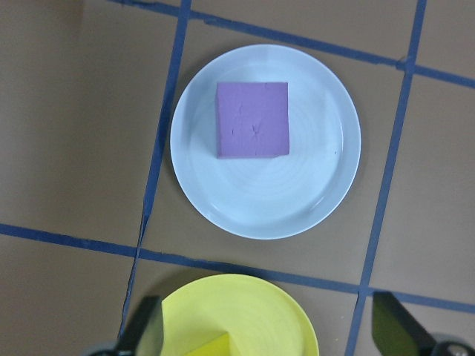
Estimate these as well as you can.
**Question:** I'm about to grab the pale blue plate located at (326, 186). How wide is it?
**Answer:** 19.2cm.

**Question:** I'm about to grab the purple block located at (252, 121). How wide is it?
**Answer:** 6.0cm.

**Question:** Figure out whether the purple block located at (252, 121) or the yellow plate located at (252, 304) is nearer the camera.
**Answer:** The purple block.

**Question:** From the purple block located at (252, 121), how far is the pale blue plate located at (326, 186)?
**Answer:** 12.1cm.

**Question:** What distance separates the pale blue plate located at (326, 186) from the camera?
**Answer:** 35.8cm.

